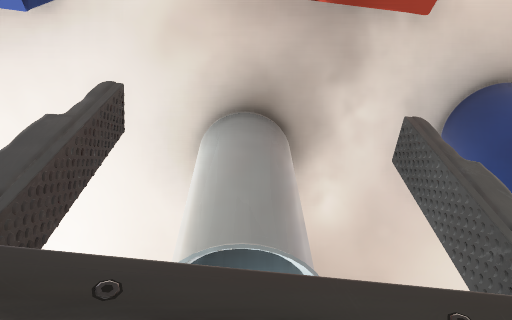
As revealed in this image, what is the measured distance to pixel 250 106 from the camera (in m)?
0.271

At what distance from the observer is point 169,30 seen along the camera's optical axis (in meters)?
0.249

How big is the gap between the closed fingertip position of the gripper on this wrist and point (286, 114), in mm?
69

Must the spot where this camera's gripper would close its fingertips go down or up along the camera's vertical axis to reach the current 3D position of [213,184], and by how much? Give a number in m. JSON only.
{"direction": "down", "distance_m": 0.028}

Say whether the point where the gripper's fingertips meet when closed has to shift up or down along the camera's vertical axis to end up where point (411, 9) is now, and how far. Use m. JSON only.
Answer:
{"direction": "up", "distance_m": 0.051}

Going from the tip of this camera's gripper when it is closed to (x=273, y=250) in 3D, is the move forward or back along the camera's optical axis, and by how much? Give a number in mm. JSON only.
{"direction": "back", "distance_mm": 57}

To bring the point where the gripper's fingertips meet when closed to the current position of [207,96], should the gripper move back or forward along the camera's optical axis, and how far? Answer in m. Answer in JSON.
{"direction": "forward", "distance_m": 0.060}

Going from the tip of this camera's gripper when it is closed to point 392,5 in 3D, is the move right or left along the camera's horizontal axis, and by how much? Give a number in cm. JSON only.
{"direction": "right", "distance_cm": 5.8}

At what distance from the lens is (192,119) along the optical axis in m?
0.275

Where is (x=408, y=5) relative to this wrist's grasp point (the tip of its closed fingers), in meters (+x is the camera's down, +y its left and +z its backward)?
(-0.052, -0.065, 0.011)

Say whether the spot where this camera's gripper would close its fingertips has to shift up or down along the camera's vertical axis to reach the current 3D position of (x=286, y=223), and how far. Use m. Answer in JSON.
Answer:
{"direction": "down", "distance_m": 0.043}

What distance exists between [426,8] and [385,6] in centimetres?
1.8

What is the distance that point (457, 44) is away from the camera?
255 millimetres

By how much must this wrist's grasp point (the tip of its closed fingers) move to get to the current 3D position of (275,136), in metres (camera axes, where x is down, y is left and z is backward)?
(0.004, -0.008, -0.045)

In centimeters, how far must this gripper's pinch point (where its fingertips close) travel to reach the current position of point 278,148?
3.6

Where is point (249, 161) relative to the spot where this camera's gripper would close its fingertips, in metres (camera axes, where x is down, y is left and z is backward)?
(0.018, 0.006, -0.005)

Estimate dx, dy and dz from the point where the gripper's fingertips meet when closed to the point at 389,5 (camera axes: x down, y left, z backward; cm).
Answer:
(-5.2, -5.6, 1.0)

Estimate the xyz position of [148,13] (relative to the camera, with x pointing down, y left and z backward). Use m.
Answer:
(-0.081, 0.059, -0.245)
